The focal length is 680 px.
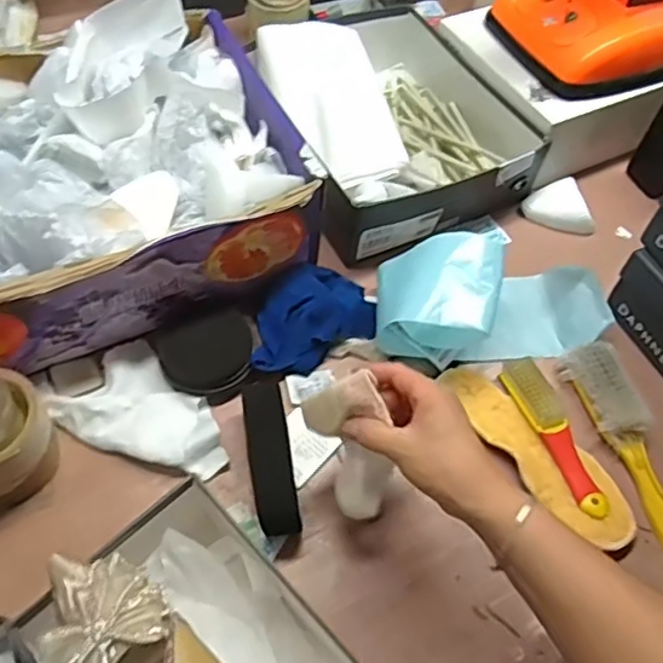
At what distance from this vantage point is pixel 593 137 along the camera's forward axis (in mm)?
824

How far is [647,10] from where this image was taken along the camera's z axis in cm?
74.0

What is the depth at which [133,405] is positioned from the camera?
62.6 centimetres

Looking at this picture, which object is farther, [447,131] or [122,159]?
[447,131]

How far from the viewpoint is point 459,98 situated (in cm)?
83.9

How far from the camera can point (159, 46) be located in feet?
2.248

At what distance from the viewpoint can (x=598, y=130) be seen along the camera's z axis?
828 millimetres

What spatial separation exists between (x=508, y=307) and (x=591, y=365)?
0.115 metres

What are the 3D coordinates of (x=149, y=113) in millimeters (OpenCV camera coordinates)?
(-176, -212, 639)

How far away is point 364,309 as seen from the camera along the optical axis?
67.8cm

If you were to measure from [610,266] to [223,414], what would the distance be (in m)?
0.476

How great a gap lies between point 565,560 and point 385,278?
12.70 inches

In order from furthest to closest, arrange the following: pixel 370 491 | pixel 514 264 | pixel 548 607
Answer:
1. pixel 514 264
2. pixel 370 491
3. pixel 548 607

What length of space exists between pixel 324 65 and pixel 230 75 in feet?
0.466

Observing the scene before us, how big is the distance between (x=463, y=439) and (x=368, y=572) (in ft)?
0.565

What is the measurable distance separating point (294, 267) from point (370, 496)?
25.4cm

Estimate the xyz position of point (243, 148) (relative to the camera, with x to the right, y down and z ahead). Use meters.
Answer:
(-0.088, -0.185, 0.670)

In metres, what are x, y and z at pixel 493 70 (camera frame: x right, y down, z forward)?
(0.191, -0.307, 0.777)

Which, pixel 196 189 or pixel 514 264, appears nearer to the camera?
pixel 196 189

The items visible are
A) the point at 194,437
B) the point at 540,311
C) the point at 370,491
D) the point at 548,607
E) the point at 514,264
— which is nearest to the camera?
the point at 548,607

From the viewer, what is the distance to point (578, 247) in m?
0.796

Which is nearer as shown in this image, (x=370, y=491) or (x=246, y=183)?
(x=370, y=491)

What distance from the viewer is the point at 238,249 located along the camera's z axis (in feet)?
2.150
